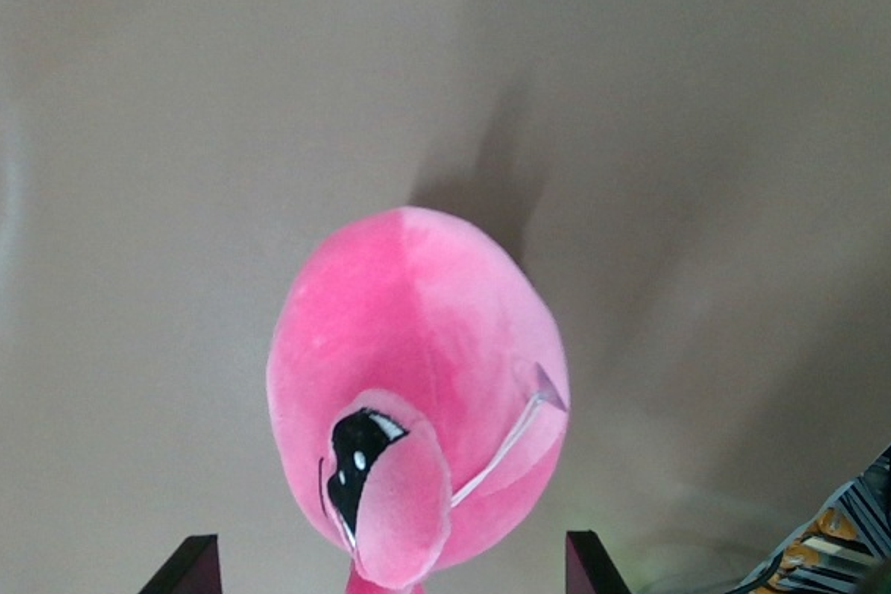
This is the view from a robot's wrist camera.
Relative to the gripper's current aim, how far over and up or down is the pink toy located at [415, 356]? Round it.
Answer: 1cm right; 4cm up
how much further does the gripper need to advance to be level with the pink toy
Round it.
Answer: 7cm
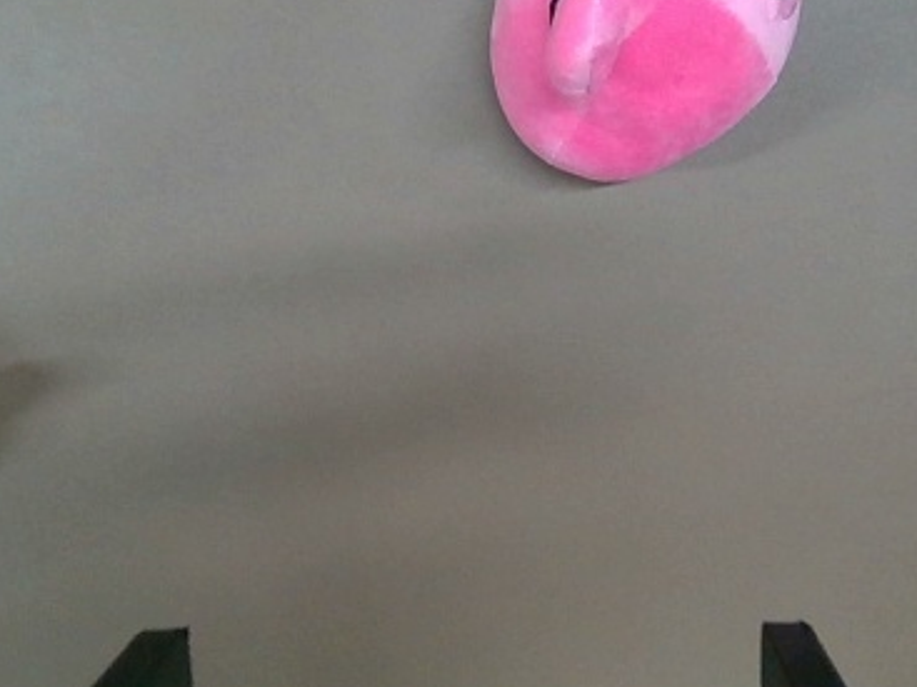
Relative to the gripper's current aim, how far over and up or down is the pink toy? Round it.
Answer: 6cm right; 15cm up
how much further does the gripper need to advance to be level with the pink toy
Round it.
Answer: 30cm
